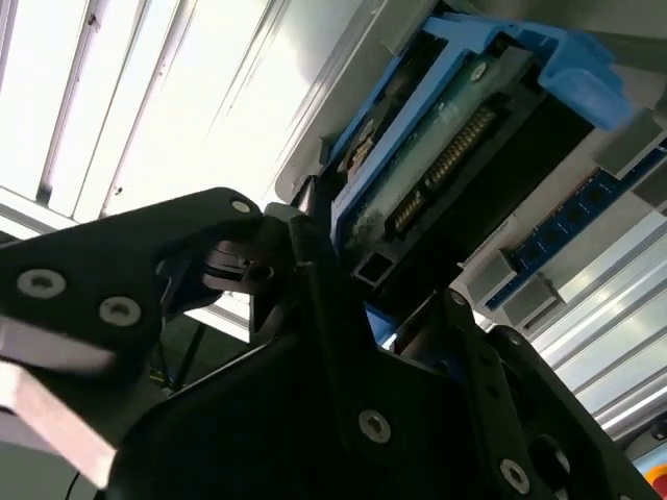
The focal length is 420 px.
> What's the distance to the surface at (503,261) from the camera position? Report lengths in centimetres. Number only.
26.6
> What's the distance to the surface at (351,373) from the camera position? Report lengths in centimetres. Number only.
7.1
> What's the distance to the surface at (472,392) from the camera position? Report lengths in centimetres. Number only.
8.3
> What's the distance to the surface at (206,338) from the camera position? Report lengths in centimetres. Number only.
136.4
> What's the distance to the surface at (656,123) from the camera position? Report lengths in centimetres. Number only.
21.5
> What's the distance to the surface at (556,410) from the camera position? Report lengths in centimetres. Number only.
9.7
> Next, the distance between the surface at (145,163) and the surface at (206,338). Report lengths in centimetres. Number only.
119.5
